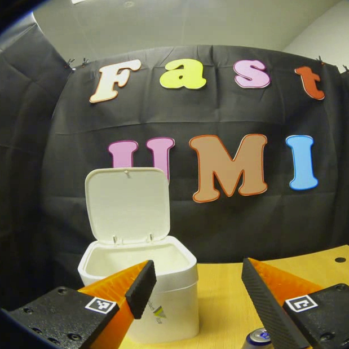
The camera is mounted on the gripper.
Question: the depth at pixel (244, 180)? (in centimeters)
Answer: around 68.5 centimeters

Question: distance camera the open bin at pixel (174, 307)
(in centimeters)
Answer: around 22.7 centimeters

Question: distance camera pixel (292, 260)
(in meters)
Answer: around 0.511 meters

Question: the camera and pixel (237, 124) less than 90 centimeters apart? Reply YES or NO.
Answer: YES

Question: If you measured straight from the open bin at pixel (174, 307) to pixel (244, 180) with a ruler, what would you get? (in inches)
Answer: around 23.3 inches

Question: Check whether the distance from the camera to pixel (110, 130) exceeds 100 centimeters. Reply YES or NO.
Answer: NO

